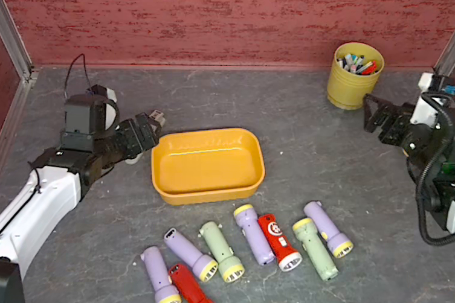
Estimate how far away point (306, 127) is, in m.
1.112
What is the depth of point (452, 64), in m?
1.233
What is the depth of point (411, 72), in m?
1.231
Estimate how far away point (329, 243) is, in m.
0.887
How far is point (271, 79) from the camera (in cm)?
121.3
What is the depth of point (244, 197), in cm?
96.6
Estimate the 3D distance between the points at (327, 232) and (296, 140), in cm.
25.5
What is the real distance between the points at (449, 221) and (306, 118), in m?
0.536
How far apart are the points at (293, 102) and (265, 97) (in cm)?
7.6
